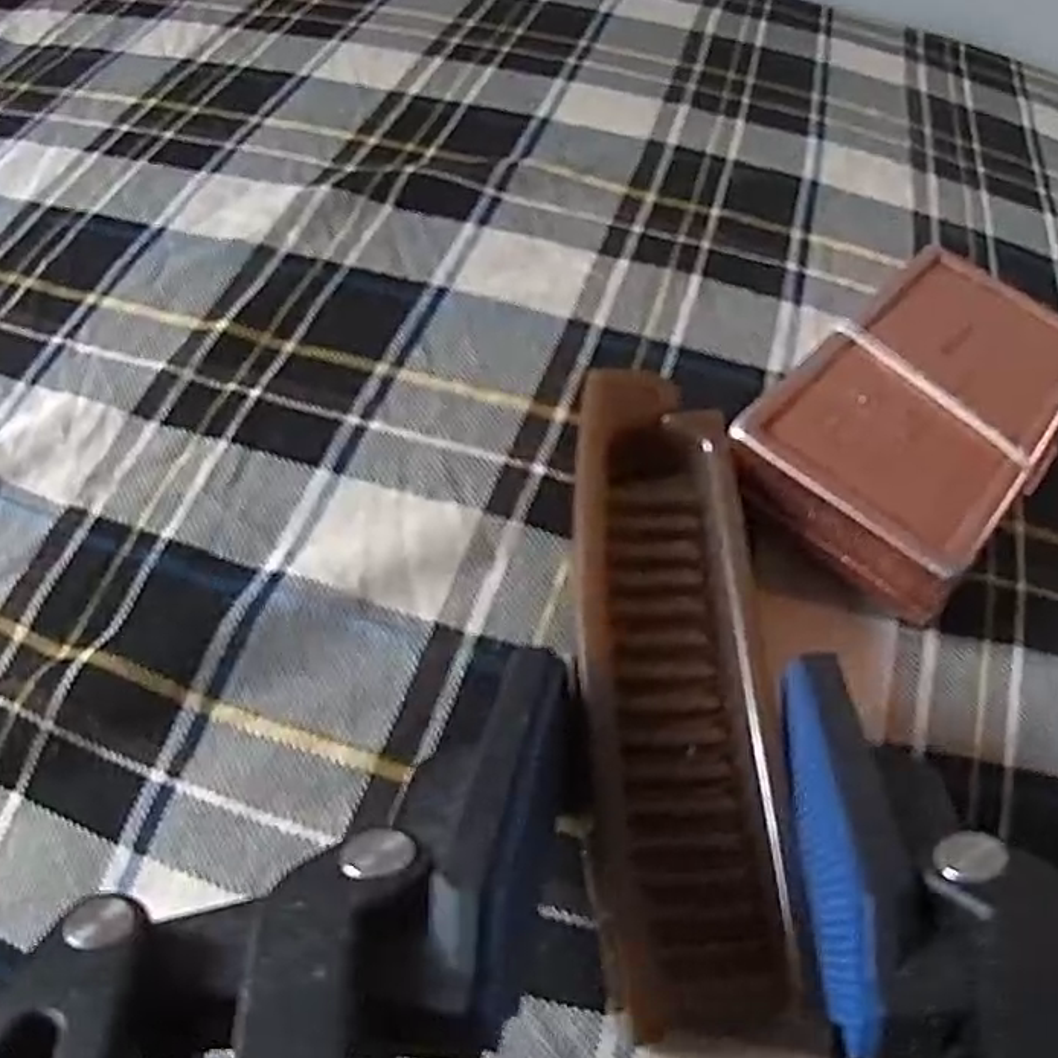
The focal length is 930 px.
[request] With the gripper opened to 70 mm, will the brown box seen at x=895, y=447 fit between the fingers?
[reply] yep
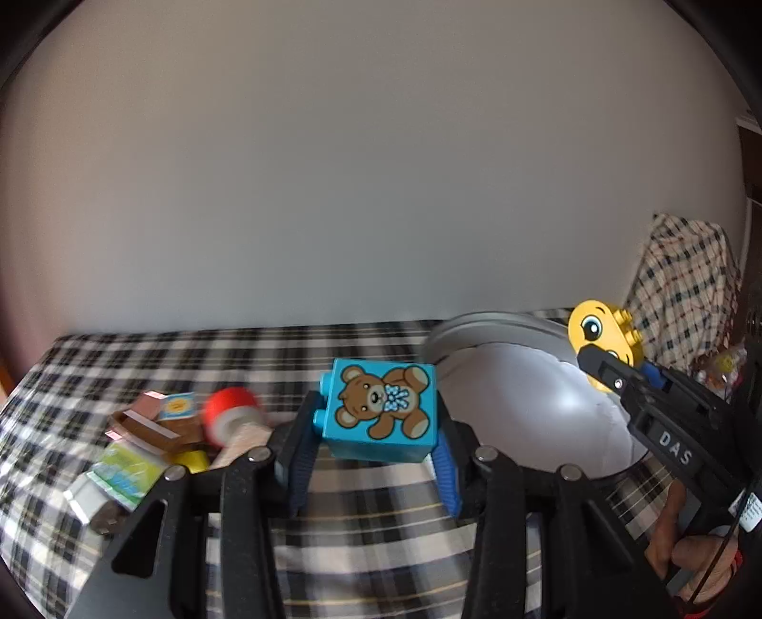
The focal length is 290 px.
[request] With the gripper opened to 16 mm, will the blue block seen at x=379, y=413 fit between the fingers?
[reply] nope
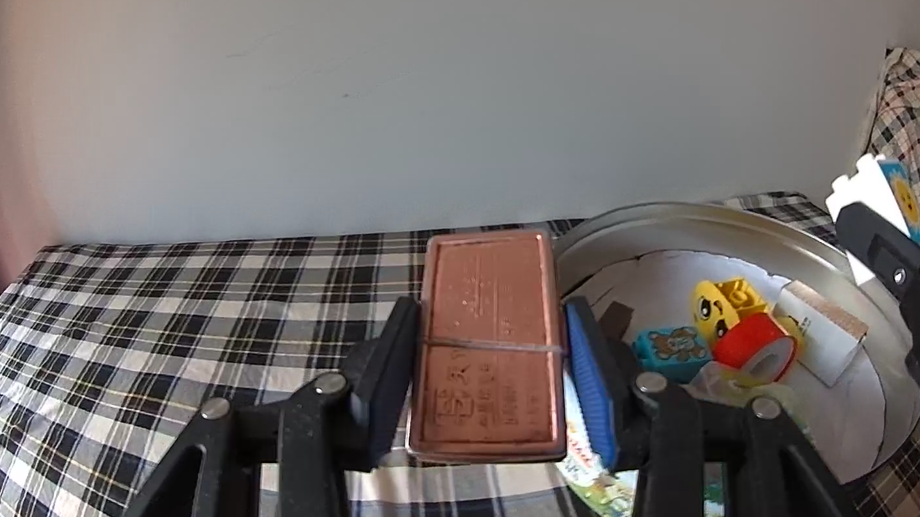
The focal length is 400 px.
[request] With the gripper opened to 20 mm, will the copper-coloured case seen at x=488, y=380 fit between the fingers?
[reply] nope
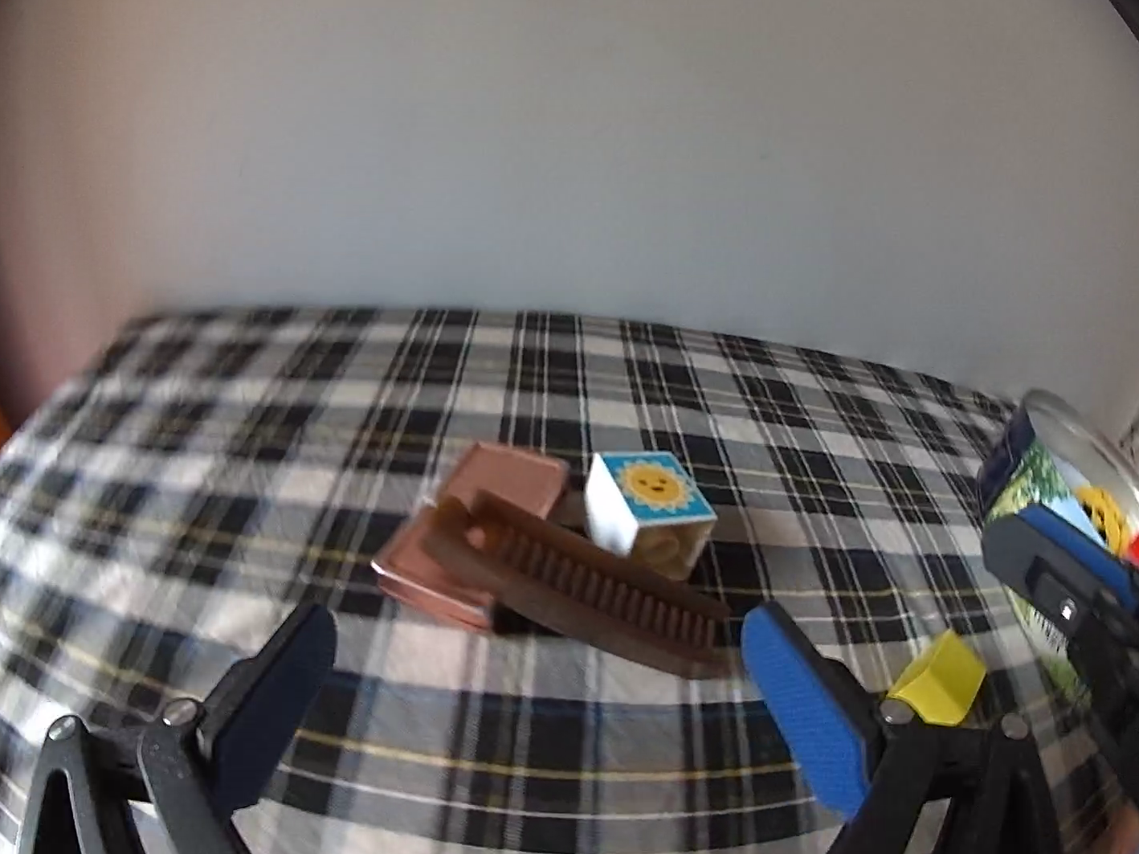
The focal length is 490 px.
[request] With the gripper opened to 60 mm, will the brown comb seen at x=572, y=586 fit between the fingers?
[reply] yep
